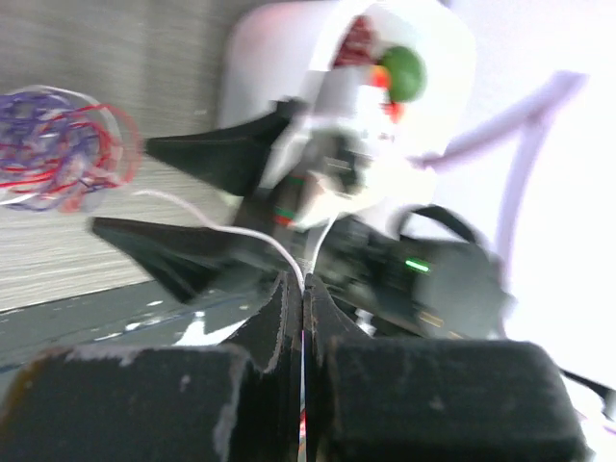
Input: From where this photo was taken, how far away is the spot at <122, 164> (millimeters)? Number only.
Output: 345
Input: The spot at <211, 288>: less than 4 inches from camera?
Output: no
